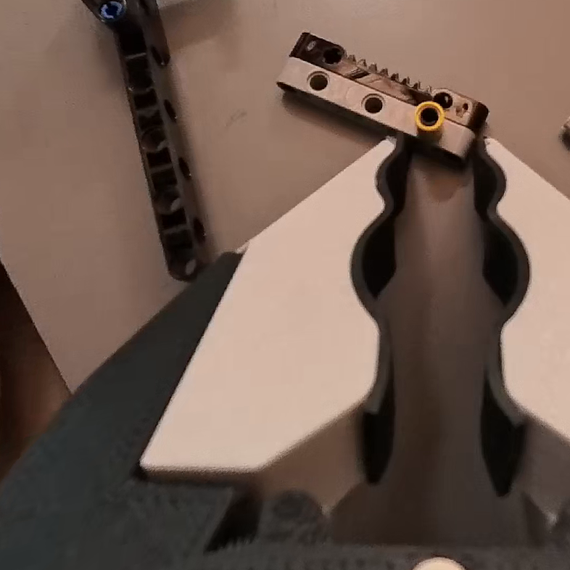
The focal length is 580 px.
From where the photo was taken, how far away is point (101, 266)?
16.7 cm

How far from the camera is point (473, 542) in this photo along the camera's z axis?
0.445 feet

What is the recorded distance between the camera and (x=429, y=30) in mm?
152

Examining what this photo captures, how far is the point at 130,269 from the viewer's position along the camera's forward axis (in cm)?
16.5

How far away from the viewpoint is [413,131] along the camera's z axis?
0.472 feet

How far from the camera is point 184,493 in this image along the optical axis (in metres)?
0.071

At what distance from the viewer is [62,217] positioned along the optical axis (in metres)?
0.172

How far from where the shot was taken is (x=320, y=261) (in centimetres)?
9.5

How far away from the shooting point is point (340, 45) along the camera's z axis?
0.153 metres
